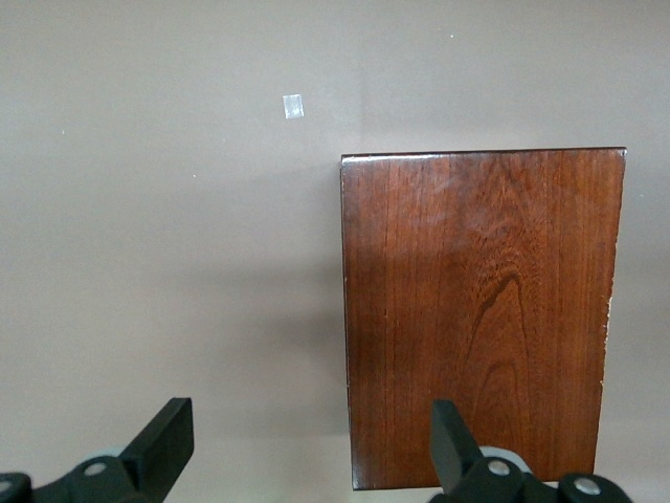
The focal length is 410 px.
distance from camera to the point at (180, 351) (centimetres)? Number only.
60.8
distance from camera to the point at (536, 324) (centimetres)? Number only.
39.0
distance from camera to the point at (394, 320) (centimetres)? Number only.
38.6
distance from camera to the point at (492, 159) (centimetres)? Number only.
36.0
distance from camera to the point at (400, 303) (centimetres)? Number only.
38.3
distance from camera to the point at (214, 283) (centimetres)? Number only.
59.0
